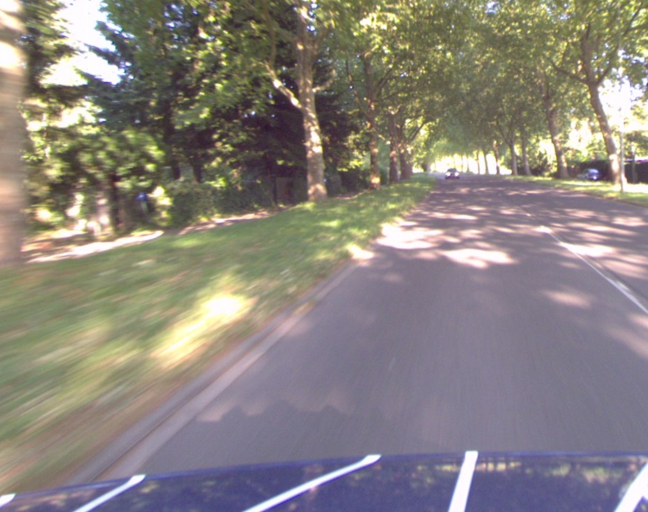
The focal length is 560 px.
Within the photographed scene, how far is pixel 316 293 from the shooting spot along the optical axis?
25.2ft

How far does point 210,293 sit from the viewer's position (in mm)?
7490

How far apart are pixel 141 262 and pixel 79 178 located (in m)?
11.3

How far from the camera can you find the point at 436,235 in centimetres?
1321

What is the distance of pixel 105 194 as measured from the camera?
19.9m

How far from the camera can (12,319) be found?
6.73m

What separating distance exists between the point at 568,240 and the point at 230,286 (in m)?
6.59

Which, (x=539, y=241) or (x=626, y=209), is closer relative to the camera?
(x=539, y=241)

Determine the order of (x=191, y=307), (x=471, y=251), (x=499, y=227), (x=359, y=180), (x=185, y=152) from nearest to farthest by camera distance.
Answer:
(x=191, y=307), (x=471, y=251), (x=499, y=227), (x=185, y=152), (x=359, y=180)

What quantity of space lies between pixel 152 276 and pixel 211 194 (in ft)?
57.0

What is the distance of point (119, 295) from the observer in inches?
283

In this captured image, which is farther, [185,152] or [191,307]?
[185,152]

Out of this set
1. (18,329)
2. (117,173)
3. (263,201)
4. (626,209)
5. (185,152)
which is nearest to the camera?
(18,329)

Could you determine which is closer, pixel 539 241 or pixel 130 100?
pixel 539 241

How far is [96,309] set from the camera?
22.7ft

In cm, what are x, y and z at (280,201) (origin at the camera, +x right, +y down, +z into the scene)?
(-224, -340, 3553)

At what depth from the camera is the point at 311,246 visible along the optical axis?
438 inches

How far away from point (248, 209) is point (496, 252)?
848 inches

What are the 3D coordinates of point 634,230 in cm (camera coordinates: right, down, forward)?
(700, -47, 1135)

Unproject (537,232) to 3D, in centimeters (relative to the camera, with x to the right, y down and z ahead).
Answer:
(480, -45, 1187)

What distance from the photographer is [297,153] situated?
3035 centimetres

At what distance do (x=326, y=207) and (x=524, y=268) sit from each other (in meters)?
13.5

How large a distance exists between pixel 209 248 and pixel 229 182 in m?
17.5
